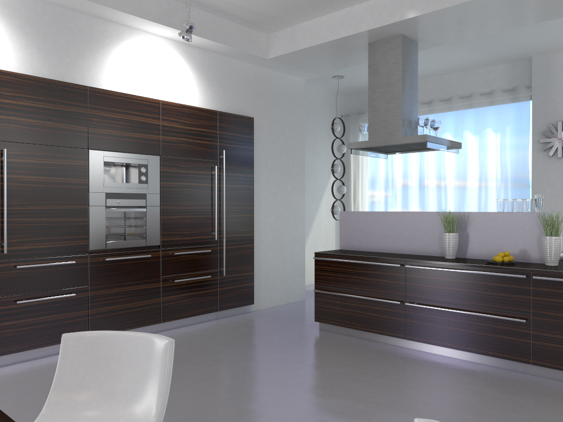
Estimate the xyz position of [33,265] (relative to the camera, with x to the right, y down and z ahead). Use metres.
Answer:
(-2.14, 0.47, 4.22)

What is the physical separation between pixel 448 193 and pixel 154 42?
5.08m

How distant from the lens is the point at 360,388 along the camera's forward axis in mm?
3612

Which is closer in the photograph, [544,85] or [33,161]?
[33,161]

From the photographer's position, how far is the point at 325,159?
8876 mm

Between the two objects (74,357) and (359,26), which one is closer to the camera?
(74,357)

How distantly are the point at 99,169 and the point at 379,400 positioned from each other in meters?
3.26

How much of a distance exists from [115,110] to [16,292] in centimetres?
192

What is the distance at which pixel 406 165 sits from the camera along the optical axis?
8.35 m

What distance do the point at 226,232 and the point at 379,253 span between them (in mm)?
1866

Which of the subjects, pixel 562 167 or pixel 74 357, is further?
pixel 562 167

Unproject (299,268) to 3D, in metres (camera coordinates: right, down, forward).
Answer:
(0.27, 0.83, 7.03)

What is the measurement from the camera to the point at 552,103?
6.76 meters

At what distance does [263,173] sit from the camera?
6.46 m

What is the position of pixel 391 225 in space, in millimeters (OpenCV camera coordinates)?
(1179, 151, 5242)

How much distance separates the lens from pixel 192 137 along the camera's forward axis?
18.1ft

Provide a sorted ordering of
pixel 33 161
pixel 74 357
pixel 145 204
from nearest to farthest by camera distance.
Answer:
pixel 74 357, pixel 33 161, pixel 145 204

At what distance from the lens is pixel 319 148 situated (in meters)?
8.75

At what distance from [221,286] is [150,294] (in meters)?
0.97

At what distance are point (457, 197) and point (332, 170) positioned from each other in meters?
2.02

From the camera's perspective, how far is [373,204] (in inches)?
347

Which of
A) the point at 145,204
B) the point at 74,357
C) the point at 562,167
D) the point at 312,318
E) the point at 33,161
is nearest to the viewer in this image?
the point at 74,357

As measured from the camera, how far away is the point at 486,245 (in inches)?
180
